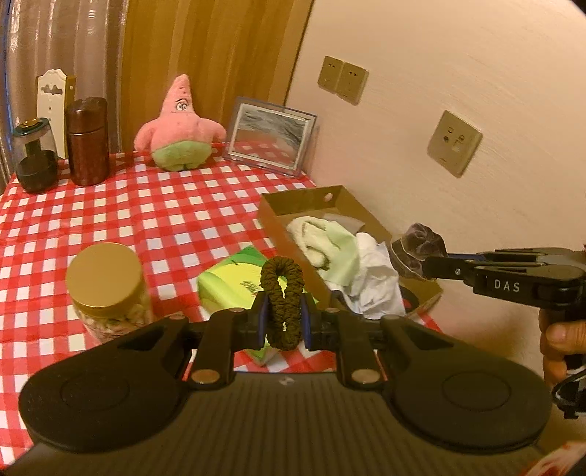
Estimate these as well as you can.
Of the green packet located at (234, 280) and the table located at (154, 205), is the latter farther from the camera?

Yes

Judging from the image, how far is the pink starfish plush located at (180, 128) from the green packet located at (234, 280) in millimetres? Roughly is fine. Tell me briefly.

~416 mm

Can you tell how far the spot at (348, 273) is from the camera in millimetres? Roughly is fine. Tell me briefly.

Looks like 384 mm.

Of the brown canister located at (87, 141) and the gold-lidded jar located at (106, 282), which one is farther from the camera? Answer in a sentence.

The brown canister sits farther back.

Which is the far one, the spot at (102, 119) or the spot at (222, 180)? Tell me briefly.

The spot at (222, 180).

